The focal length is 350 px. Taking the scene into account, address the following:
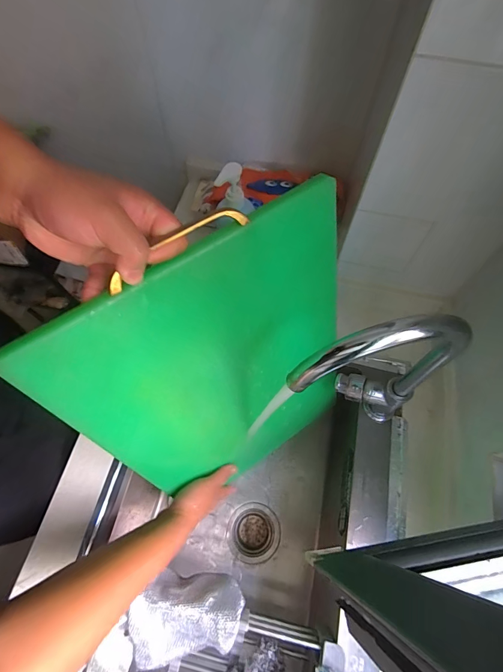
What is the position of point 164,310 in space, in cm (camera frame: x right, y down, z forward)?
(-8.2, -2.4, 33.0)

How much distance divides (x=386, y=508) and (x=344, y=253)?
1.366ft

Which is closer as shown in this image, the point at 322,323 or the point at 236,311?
the point at 236,311

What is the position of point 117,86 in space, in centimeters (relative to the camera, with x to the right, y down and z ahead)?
(-30.2, -56.0, 79.5)

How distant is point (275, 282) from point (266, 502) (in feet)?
1.73

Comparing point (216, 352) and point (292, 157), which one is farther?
point (292, 157)

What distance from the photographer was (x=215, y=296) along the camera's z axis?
351 mm

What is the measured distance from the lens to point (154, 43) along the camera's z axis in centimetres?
68.4

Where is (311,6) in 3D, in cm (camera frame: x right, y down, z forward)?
(8.9, -49.0, 52.6)

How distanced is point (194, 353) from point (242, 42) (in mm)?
589

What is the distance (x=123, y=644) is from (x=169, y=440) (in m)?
0.33

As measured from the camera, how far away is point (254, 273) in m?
0.35

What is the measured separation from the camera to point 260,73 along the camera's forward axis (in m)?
0.67

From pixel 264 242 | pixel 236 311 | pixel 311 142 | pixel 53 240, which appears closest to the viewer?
pixel 53 240

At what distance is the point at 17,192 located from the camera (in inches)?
10.20

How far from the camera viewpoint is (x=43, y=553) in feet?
1.67

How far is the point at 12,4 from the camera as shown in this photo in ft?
2.30

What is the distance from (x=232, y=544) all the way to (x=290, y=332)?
0.49 meters

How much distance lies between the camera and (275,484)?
72.8 cm

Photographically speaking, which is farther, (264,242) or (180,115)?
(180,115)

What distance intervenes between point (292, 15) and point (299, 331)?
1.657 feet

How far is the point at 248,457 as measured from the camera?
61.7 centimetres

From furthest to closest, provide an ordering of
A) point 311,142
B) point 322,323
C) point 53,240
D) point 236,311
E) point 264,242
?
point 311,142, point 322,323, point 236,311, point 264,242, point 53,240
